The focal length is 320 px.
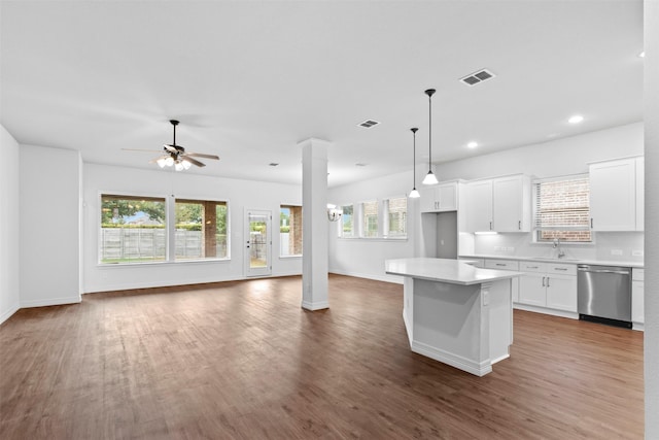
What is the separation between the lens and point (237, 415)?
2.48m

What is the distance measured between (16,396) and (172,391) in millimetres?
1290

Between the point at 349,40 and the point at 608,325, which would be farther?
the point at 608,325

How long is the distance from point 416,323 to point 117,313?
199 inches

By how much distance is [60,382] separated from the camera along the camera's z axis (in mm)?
3029

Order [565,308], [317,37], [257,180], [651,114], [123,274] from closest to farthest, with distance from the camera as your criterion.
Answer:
[651,114] < [317,37] < [565,308] < [123,274] < [257,180]

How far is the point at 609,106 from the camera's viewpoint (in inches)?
171

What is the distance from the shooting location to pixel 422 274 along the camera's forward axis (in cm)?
325

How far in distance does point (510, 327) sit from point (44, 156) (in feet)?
26.9

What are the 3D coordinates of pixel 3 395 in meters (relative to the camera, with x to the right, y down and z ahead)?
(-2.80, 1.50, 2.79)

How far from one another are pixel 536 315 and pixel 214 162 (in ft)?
23.4

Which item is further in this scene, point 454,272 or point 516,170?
point 516,170

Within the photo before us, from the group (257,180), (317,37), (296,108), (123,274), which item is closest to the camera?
(317,37)

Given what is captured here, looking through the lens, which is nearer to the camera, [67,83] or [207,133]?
[67,83]

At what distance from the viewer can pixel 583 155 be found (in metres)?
5.54

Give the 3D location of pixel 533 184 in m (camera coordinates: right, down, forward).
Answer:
(3.87, -0.66, 6.14)

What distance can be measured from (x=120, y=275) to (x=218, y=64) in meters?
6.82

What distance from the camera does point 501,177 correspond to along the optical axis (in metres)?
6.25

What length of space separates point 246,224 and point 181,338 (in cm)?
576

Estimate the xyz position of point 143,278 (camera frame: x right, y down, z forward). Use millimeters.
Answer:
(-4711, 1488, 8227)

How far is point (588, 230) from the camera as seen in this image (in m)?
5.48

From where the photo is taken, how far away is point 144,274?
8.26 meters

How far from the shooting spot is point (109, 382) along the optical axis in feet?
9.93
